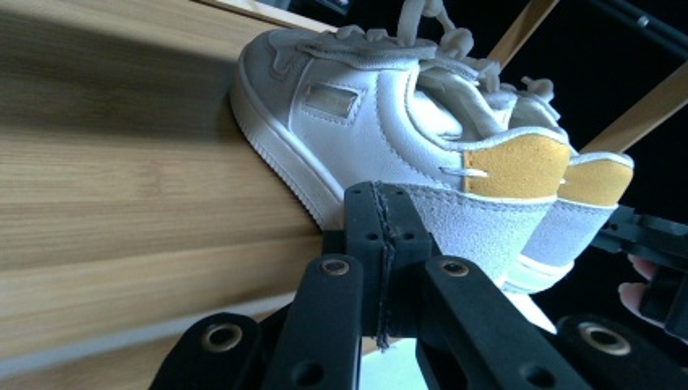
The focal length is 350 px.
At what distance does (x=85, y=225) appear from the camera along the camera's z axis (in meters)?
0.099

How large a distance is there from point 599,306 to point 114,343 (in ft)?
3.910

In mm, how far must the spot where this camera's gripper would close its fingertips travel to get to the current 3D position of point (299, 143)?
44

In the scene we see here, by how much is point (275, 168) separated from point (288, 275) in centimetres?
4.9

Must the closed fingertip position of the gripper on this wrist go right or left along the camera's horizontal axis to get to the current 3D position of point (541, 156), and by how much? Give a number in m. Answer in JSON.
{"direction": "right", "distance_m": 0.049}

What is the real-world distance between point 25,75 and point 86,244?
7.6 centimetres

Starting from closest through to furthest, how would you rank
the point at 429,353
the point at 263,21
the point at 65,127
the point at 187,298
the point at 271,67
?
the point at 429,353 → the point at 187,298 → the point at 65,127 → the point at 271,67 → the point at 263,21

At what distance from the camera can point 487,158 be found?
0.346ft

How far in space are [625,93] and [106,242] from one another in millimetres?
1226

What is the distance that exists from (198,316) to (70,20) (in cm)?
14.9

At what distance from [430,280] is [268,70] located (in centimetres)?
11.6

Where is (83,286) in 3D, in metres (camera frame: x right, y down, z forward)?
(-0.065, 0.023, 0.087)

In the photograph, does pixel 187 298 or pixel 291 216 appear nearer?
pixel 187 298

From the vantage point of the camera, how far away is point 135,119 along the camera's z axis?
135 millimetres

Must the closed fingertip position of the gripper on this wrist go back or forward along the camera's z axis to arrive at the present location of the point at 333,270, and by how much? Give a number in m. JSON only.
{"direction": "back", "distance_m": 0.042}

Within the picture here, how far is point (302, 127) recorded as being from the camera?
0.437 ft

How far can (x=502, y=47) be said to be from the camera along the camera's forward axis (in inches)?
13.67

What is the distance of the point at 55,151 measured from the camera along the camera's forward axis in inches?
4.34

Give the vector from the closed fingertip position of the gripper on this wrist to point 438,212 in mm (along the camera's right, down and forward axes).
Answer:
(21, -2, 2)

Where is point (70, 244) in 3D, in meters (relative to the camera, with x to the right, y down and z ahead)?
(-0.074, 0.013, 0.094)

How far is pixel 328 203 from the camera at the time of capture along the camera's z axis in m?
0.128

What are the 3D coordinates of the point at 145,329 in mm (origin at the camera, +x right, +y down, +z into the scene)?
(-50, 33, 87)

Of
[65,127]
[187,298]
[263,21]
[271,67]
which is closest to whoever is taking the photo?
[187,298]

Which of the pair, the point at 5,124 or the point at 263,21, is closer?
the point at 5,124

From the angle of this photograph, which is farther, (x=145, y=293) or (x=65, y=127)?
(x=65, y=127)

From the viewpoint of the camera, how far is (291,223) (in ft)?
0.416

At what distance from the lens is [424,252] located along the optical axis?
79 mm
